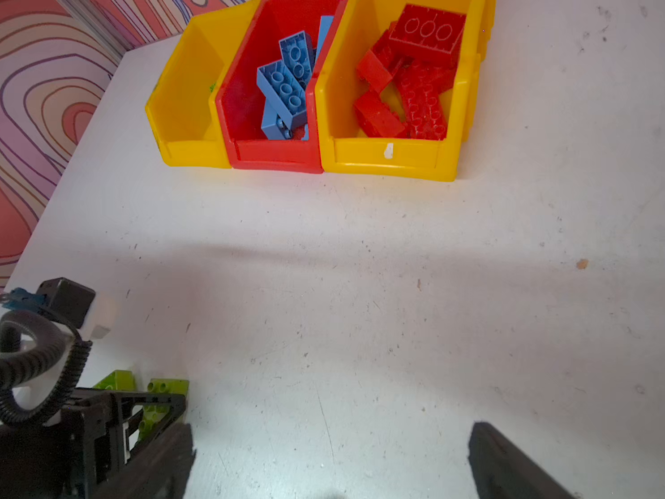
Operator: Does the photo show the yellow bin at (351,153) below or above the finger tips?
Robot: above
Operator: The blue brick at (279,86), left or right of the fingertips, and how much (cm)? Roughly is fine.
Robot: 5 centimeters to the left
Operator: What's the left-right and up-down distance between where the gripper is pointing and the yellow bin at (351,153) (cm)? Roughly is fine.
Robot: 2 centimeters to the right, 5 centimeters up
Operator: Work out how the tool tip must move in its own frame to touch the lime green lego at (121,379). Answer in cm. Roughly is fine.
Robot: 21 centimeters to the left, 16 centimeters down, 18 centimeters forward
